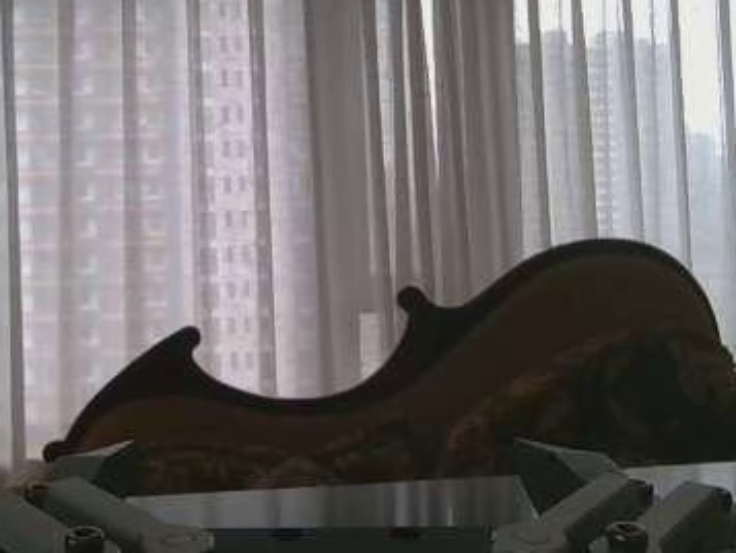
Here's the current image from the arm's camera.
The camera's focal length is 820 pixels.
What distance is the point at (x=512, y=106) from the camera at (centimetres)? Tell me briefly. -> The z-distance from the camera to the point at (x=512, y=106) is 272.4 centimetres.
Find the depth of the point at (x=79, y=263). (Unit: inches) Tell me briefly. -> Along the camera's viewing axis, the point at (x=79, y=263) is 94.3 inches out.
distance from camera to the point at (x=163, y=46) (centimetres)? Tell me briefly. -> The distance between the lens and the point at (x=163, y=46) is 246.0 centimetres.
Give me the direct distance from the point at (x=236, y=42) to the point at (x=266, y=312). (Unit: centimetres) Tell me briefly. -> Measured point to point, the point at (x=236, y=42) and the point at (x=266, y=312) are 85.2 centimetres apart.
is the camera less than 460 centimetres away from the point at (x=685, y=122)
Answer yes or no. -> yes
